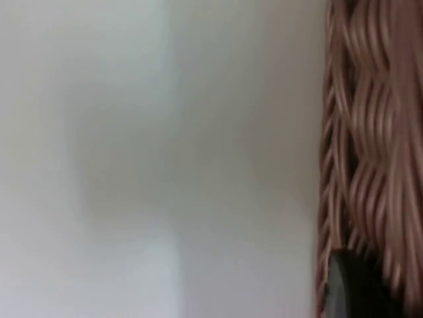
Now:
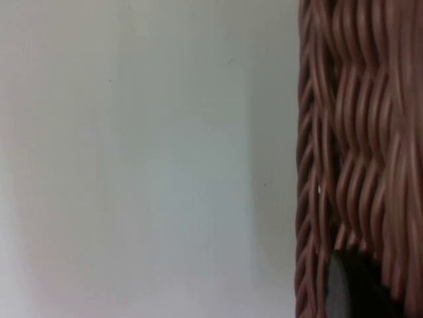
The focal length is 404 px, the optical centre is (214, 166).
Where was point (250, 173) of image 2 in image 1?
out of view
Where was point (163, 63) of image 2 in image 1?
out of view
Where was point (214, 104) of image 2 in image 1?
out of view
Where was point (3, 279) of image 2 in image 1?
out of view
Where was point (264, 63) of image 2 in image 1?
out of view
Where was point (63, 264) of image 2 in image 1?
out of view
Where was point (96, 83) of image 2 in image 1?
out of view
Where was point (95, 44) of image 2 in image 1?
out of view
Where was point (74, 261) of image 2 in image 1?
out of view
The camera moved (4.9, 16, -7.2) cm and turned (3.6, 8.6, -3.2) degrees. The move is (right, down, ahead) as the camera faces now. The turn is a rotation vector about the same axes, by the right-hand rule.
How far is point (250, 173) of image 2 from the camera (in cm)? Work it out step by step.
In image 1: out of view, so can't triangulate
Depth by eye ≈ 28.5 cm
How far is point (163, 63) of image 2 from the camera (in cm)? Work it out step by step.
In image 1: out of view, so can't triangulate
Depth by eye ≈ 24.1 cm
